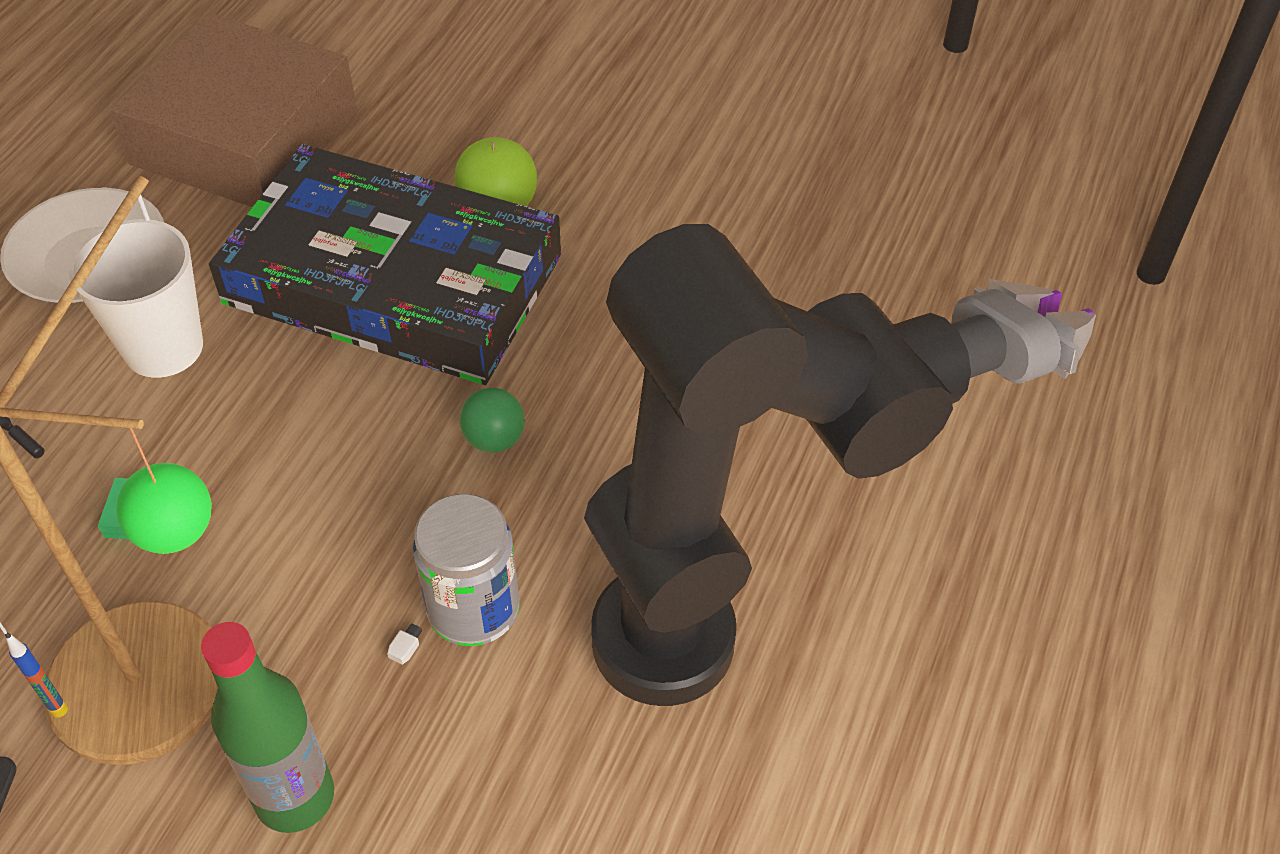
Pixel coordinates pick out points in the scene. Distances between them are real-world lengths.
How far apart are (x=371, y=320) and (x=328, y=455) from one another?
130 mm

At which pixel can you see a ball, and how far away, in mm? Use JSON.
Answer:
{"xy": [163, 508], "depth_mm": 881}

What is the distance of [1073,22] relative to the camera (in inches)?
65.03

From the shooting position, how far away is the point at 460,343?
1.29 m

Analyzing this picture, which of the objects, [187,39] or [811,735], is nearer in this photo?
[811,735]

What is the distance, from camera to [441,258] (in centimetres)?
134.2

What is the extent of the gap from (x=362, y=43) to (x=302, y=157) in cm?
25.8

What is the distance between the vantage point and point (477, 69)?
1.59 m

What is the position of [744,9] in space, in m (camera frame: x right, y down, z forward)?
(0.120, -0.479, 1.663)

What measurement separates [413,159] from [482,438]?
0.41 meters

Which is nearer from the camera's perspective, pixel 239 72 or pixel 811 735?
pixel 811 735

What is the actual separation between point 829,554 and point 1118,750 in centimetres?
27.2

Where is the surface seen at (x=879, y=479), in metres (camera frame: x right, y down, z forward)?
(0.209, 0.046, 1.261)

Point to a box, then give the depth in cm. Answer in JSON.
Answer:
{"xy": [389, 262], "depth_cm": 133.8}

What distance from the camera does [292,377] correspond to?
4.354 feet

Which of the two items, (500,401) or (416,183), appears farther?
(416,183)

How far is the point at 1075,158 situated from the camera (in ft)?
4.96

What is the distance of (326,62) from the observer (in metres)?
1.49

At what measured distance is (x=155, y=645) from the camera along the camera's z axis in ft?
3.75
